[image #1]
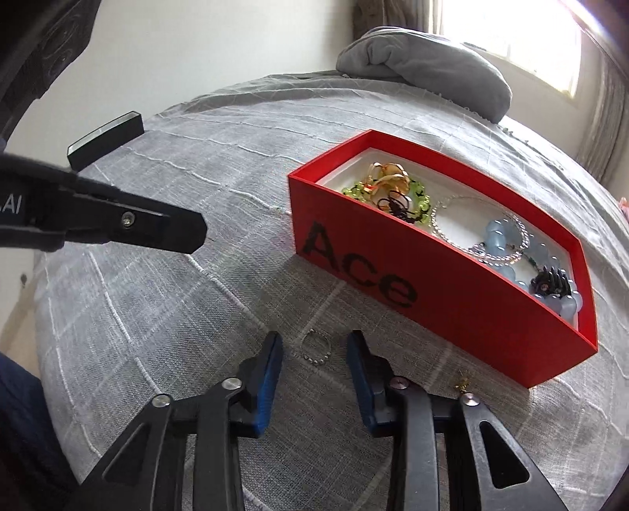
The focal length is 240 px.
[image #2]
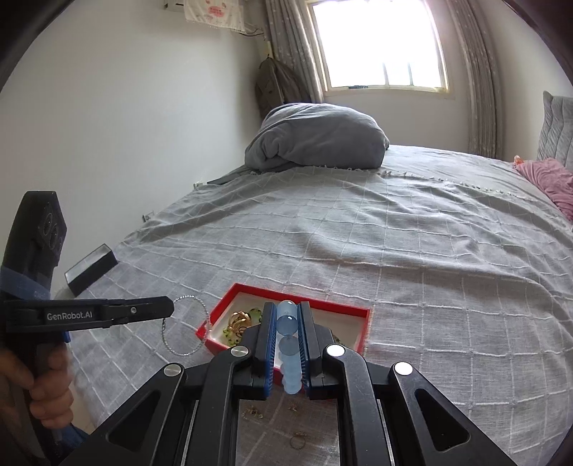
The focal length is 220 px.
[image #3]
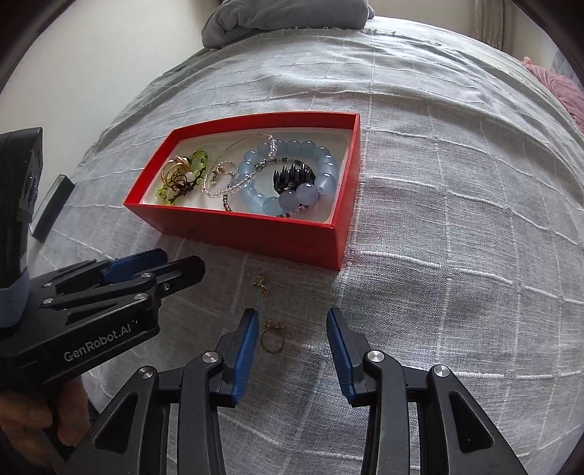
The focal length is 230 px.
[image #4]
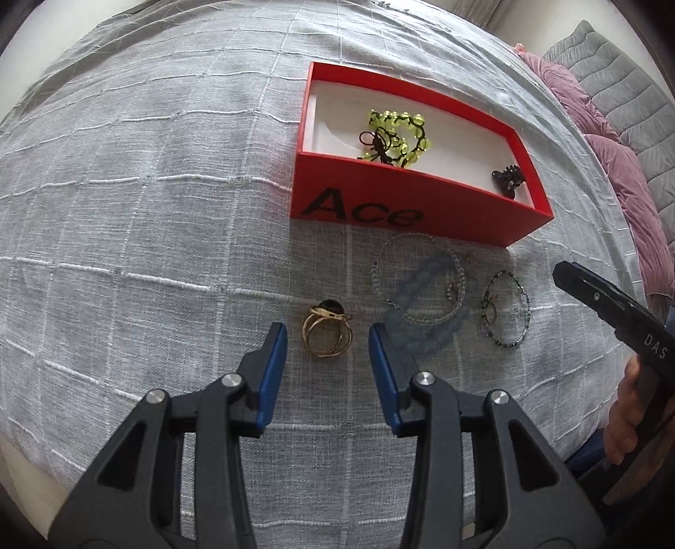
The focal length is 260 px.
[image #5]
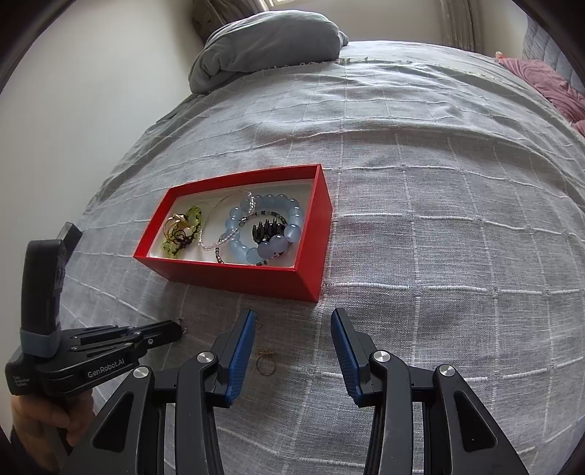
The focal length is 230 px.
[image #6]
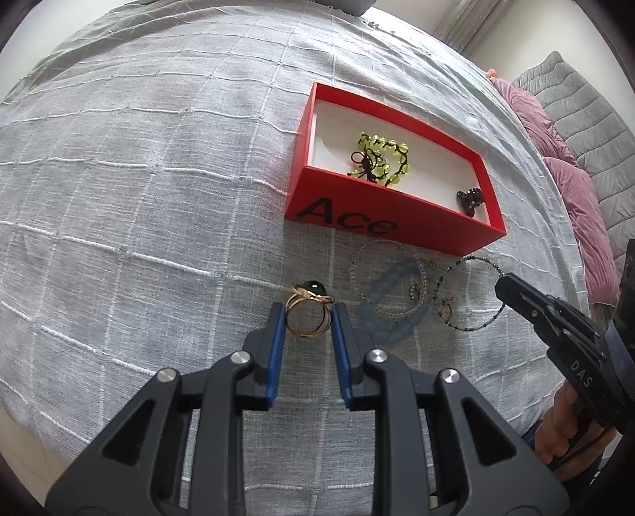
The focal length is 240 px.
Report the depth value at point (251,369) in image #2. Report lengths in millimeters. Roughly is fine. 73 mm
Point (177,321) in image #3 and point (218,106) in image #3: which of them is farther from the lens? point (218,106) in image #3
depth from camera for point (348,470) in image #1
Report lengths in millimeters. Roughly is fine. 80 mm
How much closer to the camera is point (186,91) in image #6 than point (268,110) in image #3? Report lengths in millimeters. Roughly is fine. 53 mm
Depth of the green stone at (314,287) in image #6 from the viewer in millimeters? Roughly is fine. 134 mm
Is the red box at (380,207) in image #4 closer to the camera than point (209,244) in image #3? yes
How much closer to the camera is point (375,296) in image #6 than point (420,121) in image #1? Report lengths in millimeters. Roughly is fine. 167 mm
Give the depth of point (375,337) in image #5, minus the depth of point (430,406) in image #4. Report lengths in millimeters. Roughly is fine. 84 mm
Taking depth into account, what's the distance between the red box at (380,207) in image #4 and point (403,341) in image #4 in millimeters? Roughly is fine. 77 mm
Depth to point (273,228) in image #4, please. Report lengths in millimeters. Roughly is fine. 148 mm
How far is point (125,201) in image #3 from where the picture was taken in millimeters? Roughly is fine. 150 mm
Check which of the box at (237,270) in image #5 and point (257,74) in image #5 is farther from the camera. point (257,74) in image #5
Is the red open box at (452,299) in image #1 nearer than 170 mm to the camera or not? yes
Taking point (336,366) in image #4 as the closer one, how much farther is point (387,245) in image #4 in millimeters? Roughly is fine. 29 mm
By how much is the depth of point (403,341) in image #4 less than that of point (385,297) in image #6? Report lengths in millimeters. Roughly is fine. 28 mm
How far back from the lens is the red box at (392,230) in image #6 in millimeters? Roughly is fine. 172 mm
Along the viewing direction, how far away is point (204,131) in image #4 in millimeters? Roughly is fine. 163 mm
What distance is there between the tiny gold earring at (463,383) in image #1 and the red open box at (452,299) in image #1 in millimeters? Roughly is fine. 49 mm
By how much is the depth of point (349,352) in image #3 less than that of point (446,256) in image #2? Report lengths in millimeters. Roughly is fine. 249 mm
